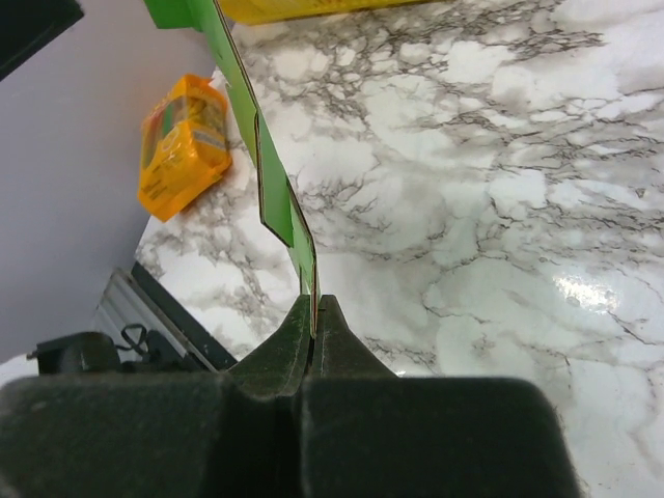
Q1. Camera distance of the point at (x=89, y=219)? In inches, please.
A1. 24.9 in

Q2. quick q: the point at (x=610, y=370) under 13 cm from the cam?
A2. Nope

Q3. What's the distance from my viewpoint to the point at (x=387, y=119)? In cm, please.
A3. 39.9 cm

